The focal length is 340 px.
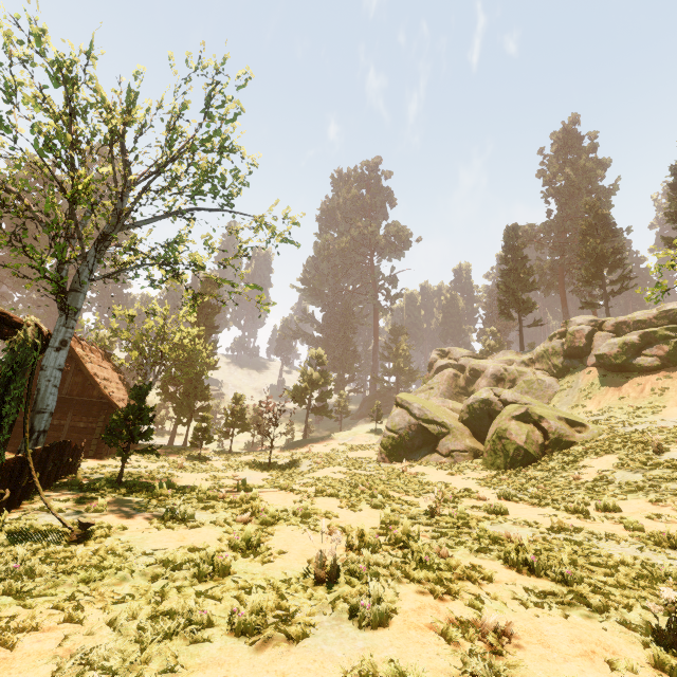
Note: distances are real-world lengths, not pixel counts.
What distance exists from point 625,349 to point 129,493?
95.0 feet

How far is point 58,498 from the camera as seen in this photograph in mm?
8570

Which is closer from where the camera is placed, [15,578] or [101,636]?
[101,636]

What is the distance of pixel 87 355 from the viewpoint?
24.3m

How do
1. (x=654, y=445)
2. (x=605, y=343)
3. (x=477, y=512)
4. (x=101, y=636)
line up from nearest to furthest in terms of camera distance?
1. (x=101, y=636)
2. (x=477, y=512)
3. (x=654, y=445)
4. (x=605, y=343)

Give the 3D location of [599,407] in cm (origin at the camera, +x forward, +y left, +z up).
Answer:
(2247, -1731, -460)

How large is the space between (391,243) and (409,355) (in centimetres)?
2433

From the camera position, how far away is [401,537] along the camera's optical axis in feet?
23.4

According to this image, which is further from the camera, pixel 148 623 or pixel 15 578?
pixel 15 578

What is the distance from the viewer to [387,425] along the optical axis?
24.4m

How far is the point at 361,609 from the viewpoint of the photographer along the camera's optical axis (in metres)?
4.21

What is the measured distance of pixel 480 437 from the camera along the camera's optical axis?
22.6m

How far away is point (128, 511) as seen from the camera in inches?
318

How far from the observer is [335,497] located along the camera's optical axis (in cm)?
1193

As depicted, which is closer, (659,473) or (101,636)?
(101,636)

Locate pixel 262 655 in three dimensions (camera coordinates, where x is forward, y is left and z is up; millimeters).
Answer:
(3512, 785, -3287)

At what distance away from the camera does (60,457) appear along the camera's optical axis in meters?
11.2

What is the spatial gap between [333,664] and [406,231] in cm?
7082

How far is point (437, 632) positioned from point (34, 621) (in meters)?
4.53

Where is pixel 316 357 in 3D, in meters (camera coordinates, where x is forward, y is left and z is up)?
(43.12, 2.76, -2.36)

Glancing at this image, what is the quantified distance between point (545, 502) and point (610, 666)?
8.82 m

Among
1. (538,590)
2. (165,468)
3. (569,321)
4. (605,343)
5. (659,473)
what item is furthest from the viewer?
(569,321)

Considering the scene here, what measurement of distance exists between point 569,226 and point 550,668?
214 feet
